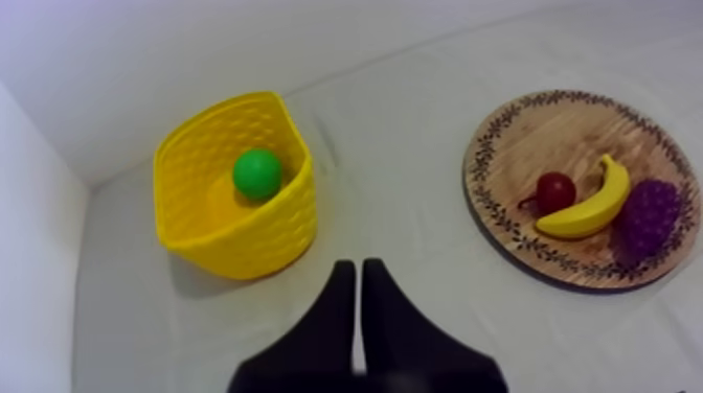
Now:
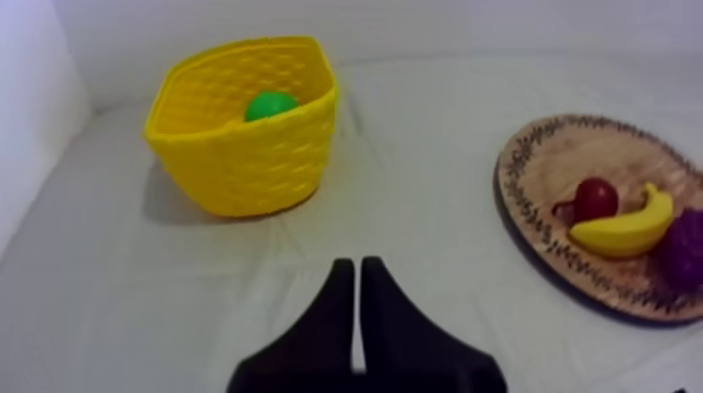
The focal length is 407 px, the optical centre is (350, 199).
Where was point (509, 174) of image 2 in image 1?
[476, 178]
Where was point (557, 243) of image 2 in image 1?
[526, 238]
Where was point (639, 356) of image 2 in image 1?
[608, 324]
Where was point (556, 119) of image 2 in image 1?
[511, 106]
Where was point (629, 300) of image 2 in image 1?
[595, 276]
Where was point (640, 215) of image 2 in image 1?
[598, 197]
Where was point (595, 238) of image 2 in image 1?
[559, 228]
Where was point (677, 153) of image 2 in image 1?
[631, 107]
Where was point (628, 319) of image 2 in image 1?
[596, 291]
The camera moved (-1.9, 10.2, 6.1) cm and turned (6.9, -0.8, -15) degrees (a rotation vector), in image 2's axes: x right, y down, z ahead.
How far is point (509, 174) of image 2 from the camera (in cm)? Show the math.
Same point in image 1: (476, 178)
Lens distortion: too large to triangulate
Depth by eye: about 42.4 cm
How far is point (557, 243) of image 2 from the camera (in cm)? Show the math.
Same point in image 1: (526, 238)
Lens distortion: too large to triangulate
Depth by eye: about 34.9 cm
